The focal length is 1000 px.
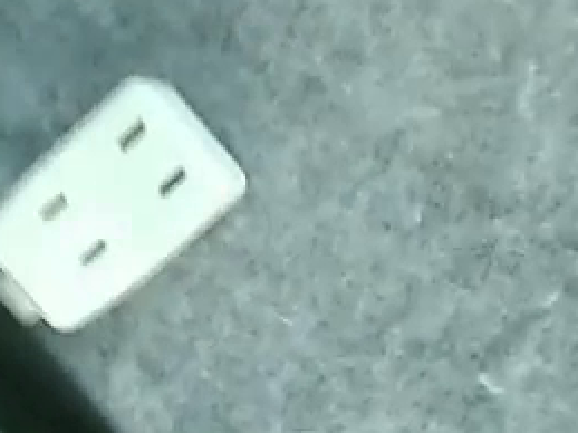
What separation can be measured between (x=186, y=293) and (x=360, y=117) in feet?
0.176

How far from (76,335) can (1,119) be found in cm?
4.9

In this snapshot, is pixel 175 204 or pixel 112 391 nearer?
pixel 175 204

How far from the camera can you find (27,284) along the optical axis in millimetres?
205

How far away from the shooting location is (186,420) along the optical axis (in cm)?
21.9

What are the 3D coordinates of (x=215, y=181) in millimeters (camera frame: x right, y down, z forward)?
(-14, -7, 198)

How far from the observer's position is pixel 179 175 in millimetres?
199

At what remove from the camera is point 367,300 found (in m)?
0.218

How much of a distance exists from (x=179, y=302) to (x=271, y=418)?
0.032 metres

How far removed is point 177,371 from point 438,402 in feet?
0.190

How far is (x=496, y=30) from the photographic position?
0.218 metres

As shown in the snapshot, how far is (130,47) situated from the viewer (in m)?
0.222

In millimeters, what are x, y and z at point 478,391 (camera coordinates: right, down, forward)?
(41, 38, 215)

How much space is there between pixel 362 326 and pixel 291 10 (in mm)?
69

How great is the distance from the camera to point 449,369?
216 mm

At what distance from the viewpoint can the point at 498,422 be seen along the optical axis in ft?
0.704

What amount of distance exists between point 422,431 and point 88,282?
0.078 m

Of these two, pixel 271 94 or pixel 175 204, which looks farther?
pixel 271 94

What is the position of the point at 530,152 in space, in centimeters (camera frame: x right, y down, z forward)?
(5.2, -1.4, 21.6)

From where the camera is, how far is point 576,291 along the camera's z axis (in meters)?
0.214
